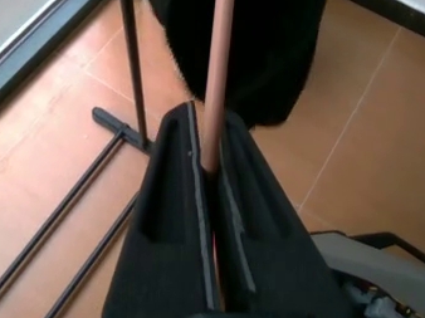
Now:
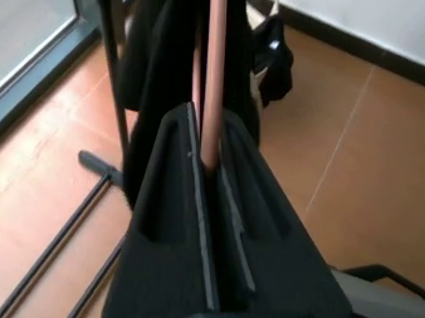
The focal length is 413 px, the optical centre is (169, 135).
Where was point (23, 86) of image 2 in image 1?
[37, 38]
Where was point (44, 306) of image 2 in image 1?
[59, 256]
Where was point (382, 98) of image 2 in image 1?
[406, 62]
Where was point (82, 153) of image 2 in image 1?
[95, 110]
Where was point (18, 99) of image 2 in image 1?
[32, 52]
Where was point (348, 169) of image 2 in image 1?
[365, 134]
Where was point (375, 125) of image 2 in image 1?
[396, 89]
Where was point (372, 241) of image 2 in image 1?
[383, 207]
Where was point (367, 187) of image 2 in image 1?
[383, 153]
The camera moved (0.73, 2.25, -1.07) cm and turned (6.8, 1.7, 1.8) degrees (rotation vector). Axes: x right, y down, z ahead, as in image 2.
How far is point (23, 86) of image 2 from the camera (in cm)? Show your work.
Match in image 1: (37, 38)
Lens distortion: small
Corrected for the turn = (37, 38) rotated by (-6.8, -1.7, -1.8) degrees = (24, 92)
Parallax in y = 92 - 86 = 6 px, too small to triangulate
Depth ~ 143.9 cm
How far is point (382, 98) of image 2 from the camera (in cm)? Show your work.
Match in image 1: (406, 62)
Lens distortion: small
Corrected for the turn = (406, 62) rotated by (-6.8, -1.7, -1.8) degrees = (385, 106)
Parallax in y = 106 - 98 = 8 px, too small to triangulate
Depth ~ 148.4 cm
